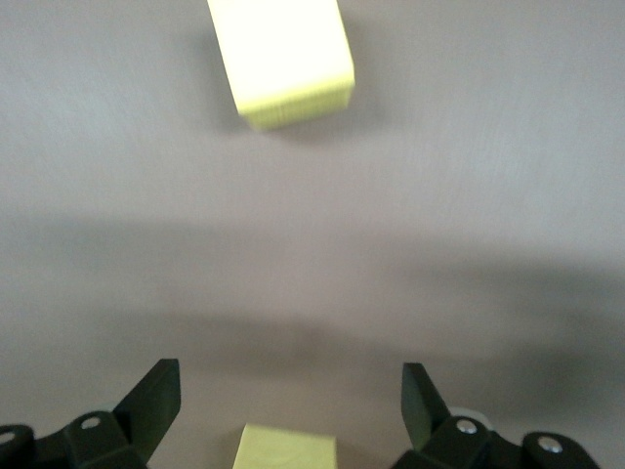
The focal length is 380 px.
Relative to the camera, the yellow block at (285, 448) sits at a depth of 24.7 centimetres.
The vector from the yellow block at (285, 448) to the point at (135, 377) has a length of 11.3 centimetres.
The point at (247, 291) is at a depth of 24.9 centimetres.
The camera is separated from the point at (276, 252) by 24.6 centimetres.
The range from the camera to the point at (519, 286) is 24.6 centimetres.
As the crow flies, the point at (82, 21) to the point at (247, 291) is 19.6 centimetres.
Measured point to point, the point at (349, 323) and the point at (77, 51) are 24.3 centimetres apart.
